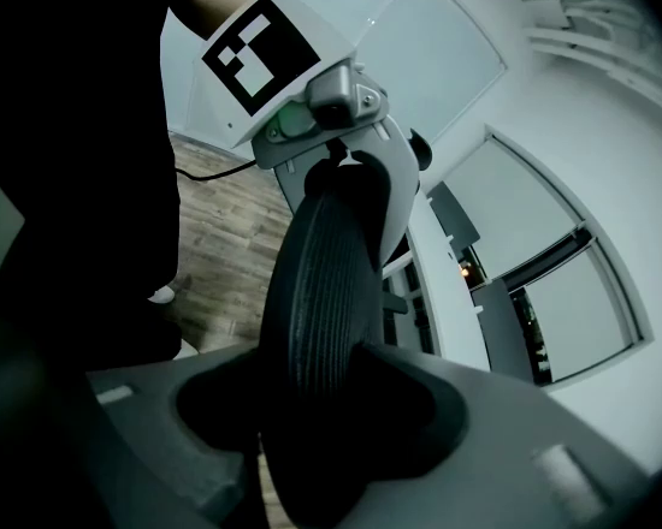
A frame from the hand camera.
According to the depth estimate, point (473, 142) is 56.8 in from the camera.
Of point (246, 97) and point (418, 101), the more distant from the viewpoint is point (418, 101).
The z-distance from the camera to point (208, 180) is 50.9 in.
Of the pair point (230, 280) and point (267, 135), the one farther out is point (230, 280).
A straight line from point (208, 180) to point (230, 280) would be 37.2 in long.
